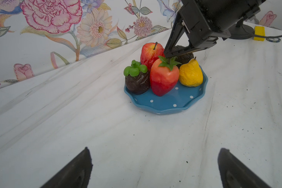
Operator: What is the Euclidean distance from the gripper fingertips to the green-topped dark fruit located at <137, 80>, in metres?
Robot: It measures 0.18 m.
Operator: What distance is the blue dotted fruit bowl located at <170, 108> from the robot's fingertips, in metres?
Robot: It measures 0.16 m.
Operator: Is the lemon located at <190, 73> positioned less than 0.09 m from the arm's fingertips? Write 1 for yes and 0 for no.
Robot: 0
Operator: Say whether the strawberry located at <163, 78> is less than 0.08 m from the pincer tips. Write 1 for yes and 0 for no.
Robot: 0
